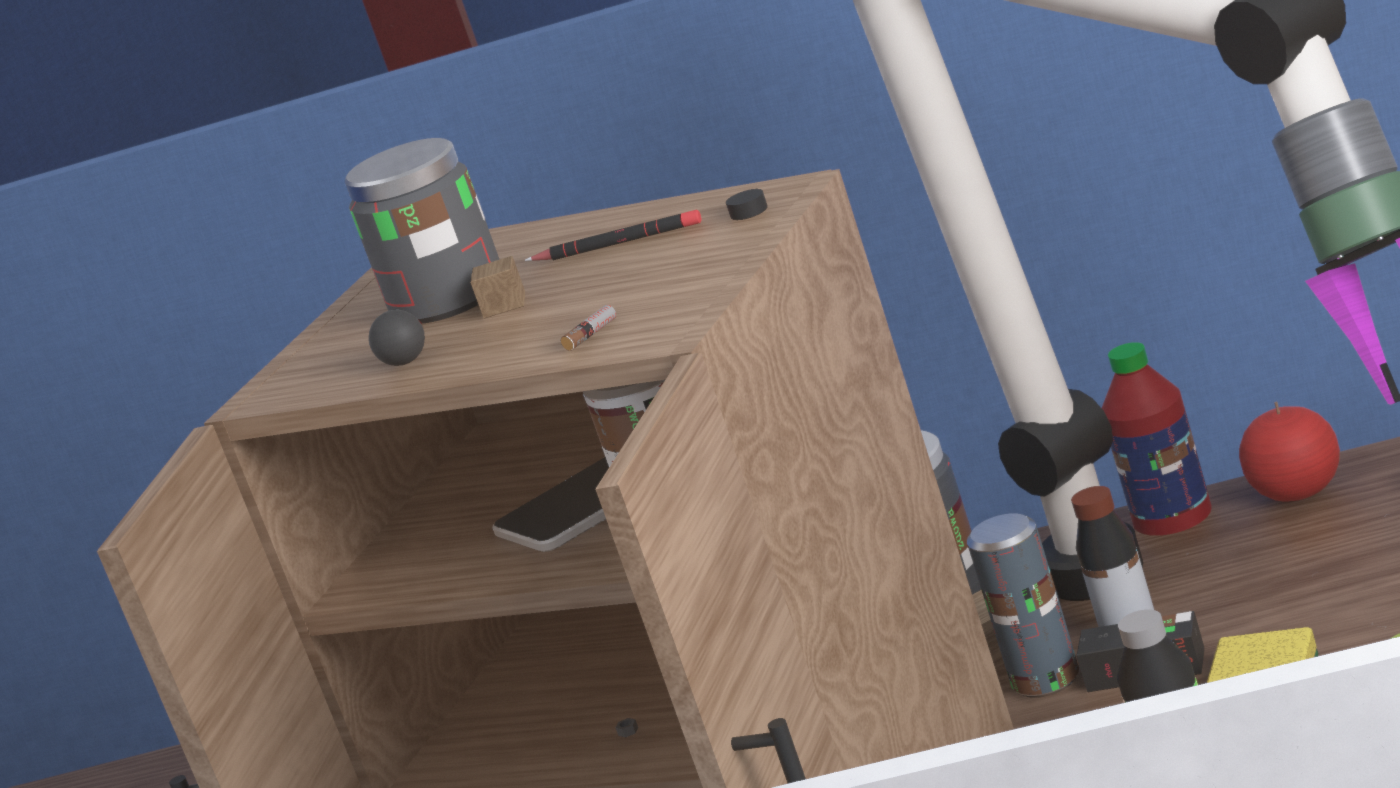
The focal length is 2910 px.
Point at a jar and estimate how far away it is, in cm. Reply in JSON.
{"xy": [421, 227], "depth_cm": 191.5}
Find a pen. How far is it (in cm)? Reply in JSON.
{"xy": [619, 236], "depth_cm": 196.9}
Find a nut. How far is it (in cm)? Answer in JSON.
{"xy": [626, 727], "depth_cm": 197.3}
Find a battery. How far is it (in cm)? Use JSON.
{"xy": [588, 327], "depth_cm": 181.6}
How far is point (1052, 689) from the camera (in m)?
2.180
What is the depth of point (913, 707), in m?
1.973
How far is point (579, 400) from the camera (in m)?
2.137
